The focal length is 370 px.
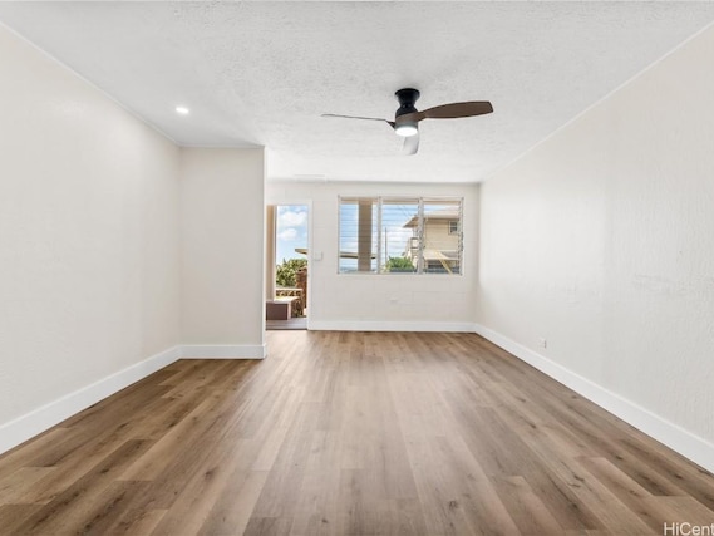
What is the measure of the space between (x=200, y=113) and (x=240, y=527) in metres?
3.23

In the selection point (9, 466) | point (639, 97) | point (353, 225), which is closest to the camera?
point (9, 466)

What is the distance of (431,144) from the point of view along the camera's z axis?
416 centimetres

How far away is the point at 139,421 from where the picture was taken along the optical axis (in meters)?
2.59

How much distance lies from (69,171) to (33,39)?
80 centimetres

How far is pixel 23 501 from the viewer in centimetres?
170

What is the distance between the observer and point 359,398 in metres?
3.05

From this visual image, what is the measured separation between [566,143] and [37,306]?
14.5ft

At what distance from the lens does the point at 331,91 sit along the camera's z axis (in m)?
2.90

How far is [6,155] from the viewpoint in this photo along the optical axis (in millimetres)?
2209

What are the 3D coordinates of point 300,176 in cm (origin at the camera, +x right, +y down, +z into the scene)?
(-88, -144, 587)

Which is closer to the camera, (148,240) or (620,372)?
(620,372)

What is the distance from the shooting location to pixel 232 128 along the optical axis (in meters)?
3.74

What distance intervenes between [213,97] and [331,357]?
9.75 feet

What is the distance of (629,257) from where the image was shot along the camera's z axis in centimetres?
265

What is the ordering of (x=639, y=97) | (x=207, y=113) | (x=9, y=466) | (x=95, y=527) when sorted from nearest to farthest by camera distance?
(x=95, y=527) < (x=9, y=466) < (x=639, y=97) < (x=207, y=113)

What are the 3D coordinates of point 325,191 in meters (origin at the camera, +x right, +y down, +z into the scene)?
(-0.53, -1.32, 6.40)

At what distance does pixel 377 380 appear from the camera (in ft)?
11.6

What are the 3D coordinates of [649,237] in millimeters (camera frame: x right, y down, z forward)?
(1977, -204, 2467)

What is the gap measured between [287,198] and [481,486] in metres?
5.37

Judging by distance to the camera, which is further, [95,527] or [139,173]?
[139,173]

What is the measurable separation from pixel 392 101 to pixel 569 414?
9.16ft
